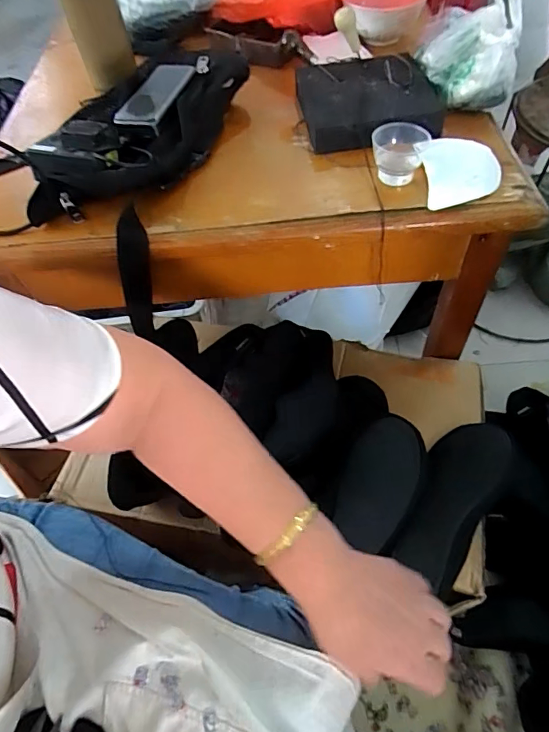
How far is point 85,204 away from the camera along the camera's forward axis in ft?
1.576

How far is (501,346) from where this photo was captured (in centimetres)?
101.2

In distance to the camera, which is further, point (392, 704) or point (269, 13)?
point (392, 704)

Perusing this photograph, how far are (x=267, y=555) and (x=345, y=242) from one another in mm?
302

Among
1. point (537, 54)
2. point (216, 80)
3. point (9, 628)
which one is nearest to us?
point (9, 628)

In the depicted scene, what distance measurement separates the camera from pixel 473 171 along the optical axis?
0.454 m

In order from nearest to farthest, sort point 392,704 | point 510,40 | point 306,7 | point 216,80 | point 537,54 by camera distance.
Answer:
point 510,40 → point 216,80 → point 306,7 → point 392,704 → point 537,54

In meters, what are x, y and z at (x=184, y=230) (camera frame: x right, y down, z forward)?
(-0.090, -0.138, 0.461)

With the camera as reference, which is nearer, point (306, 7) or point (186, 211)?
point (186, 211)

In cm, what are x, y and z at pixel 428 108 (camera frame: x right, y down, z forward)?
(16.8, -28.1, 48.2)

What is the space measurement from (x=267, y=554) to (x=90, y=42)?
26.10 inches

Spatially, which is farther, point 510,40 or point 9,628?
point 510,40

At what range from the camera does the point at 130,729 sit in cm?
37.5

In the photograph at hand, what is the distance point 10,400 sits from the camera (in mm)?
255

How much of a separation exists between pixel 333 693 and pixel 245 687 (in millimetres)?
71

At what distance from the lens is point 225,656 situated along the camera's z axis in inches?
14.63

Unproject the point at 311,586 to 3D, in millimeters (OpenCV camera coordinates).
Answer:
(28, 160, 346)

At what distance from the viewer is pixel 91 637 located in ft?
1.289

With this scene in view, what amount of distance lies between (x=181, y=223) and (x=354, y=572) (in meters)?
0.356

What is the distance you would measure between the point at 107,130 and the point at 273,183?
0.185 metres

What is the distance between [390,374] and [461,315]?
5.03 inches

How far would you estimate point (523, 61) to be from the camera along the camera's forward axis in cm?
79.8

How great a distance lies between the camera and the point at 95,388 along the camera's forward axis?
283 millimetres
